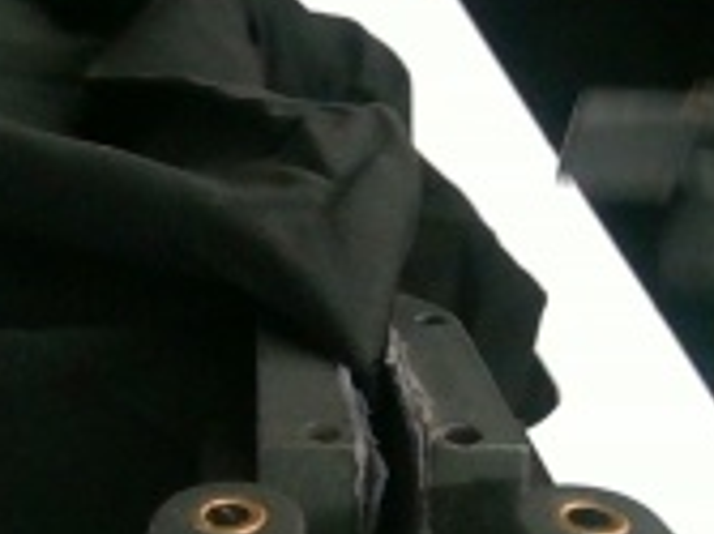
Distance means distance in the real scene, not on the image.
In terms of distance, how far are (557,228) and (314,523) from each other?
47.0cm

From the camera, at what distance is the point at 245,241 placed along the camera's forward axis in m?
0.113

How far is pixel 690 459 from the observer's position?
510 millimetres

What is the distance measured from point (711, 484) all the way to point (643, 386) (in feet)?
0.222

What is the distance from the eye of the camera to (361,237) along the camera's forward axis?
11.6 cm

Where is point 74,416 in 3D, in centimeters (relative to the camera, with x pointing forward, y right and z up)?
(14.1, -4.4, -2.3)

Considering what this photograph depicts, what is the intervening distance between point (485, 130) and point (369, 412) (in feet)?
1.458

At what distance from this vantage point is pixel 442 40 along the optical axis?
549 millimetres

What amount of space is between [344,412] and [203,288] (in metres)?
0.052

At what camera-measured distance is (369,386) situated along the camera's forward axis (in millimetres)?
98

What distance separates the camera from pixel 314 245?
4.38 inches

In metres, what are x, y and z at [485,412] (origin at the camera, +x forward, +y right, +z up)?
(0.087, 0.012, -0.014)

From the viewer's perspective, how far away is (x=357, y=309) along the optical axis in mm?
104

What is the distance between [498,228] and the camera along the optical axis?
1.523 ft

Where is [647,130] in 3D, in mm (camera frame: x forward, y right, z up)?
(268, 80, 38)

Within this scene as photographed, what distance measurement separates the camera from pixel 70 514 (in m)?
0.142

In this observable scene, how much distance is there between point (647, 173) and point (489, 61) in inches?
13.66
